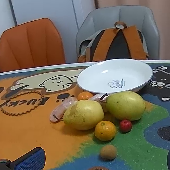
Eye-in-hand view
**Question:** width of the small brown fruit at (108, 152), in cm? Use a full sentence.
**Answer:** In reality, the small brown fruit at (108, 152) is 3.0 cm wide.

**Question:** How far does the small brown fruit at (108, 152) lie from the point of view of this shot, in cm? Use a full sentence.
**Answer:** Looking through the camera, the small brown fruit at (108, 152) is about 31.5 cm away.

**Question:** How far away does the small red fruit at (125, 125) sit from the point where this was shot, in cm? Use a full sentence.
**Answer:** The camera sees the small red fruit at (125, 125) at a depth of 36.5 cm.

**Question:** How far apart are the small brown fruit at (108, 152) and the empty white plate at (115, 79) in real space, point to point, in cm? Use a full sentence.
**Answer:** The small brown fruit at (108, 152) and the empty white plate at (115, 79) sit about 28.1 cm from each other.

